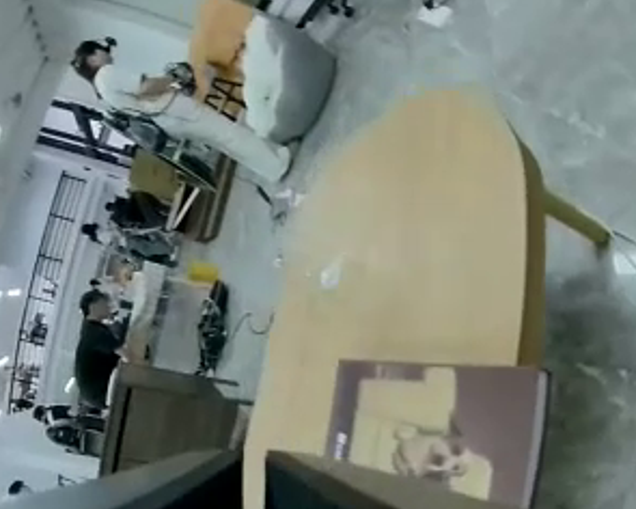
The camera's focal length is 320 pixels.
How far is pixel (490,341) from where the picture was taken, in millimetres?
roughly 272mm

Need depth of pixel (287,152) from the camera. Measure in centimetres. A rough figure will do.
roughly 195cm

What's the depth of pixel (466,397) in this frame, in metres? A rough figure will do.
roughly 0.25m

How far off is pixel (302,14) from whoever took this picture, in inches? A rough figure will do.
roughly 95in

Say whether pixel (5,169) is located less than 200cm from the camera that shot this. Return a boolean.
false

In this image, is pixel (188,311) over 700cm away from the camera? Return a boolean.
false

